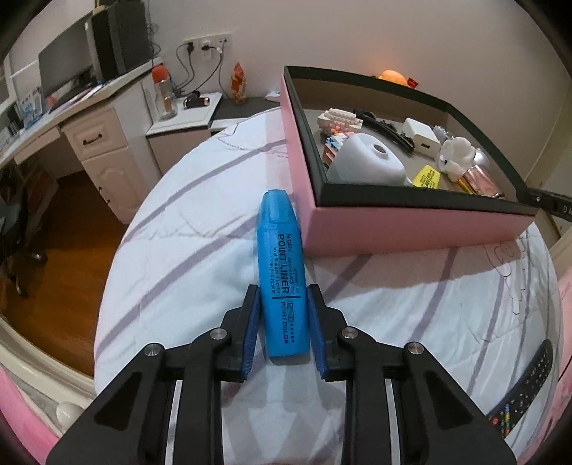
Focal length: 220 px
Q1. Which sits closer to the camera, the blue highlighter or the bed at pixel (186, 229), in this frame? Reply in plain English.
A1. The blue highlighter is closer.

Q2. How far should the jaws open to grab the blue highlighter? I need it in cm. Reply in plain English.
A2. Best guess: 2.4 cm.

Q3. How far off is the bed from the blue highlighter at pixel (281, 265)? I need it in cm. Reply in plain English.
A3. Straight line: 7.4 cm.

